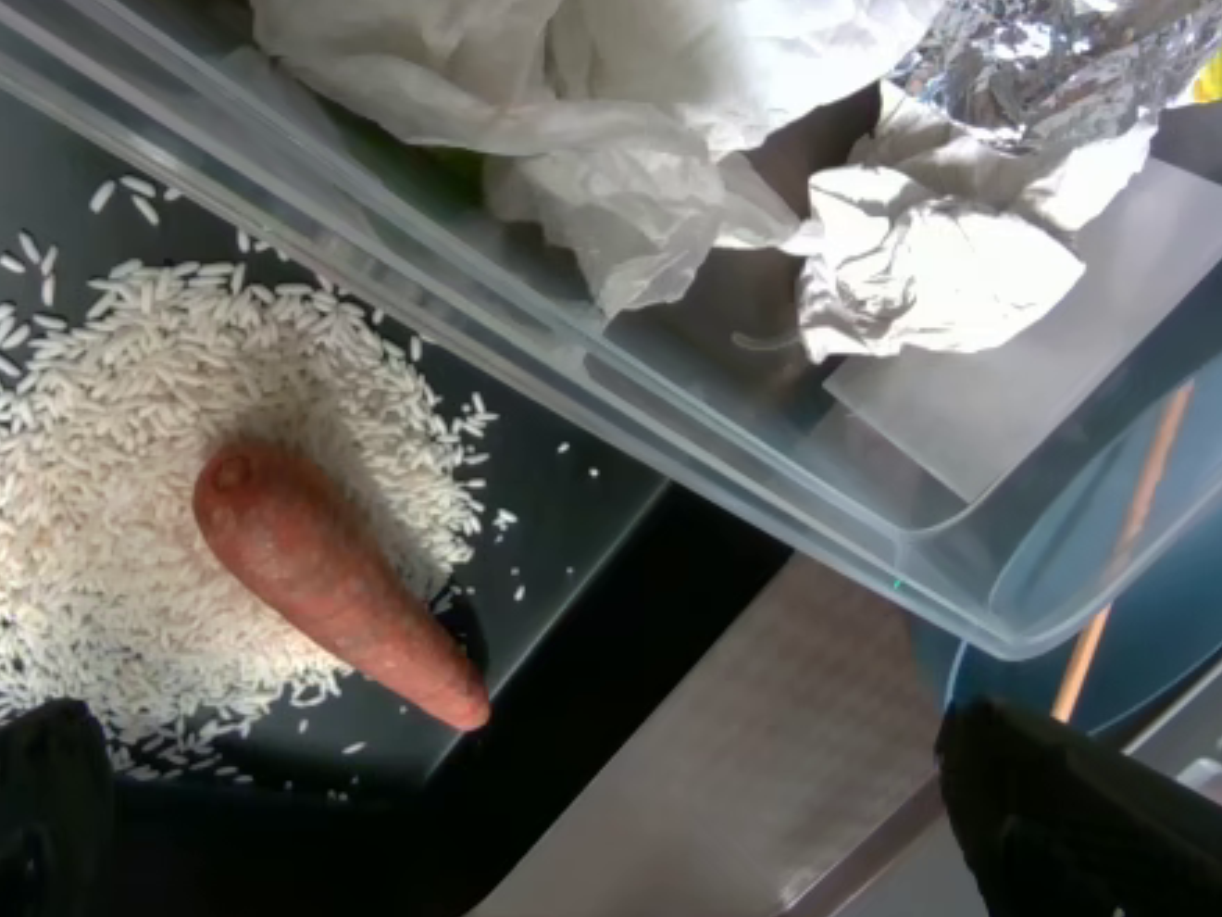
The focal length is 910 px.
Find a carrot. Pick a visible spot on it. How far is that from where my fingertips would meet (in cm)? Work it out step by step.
Where the fingertips would meet: pixel (508, 746), depth ≈ 9.5 cm
Carrot: pixel (284, 534), depth ≈ 18.1 cm
Forward = object depth - fingertip depth = 18.1 - 9.5 = 8.6 cm
Right of the fingertips ≈ -4.6 cm
Down from the fingertips ≈ -1.2 cm
Total distance = √(forward² + right² + down²) = √(8.6² + (-4.6)² + (-1.2)²) = 9.8 cm
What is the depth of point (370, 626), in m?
0.21
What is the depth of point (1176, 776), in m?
0.44
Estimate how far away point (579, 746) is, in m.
0.26
